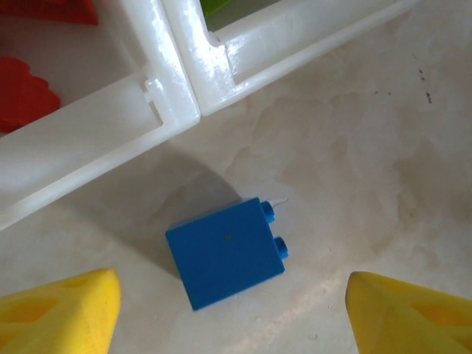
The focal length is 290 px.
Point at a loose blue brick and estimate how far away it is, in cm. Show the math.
Location: (225, 251)
Endpoints: (179, 271), (273, 235)
Size in the image = √((273 − 179)² + (271 − 235)²) = 101 px
Real size ≈ 3.8 cm
Distance from the camera = focal length × real size ÷ size in the image = 290 × 3.8 ÷ 101 = 10.9 cm
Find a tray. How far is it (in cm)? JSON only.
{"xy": [177, 88], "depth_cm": 10.1}
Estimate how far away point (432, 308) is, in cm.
7.1
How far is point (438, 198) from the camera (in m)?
0.161
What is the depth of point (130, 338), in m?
0.132
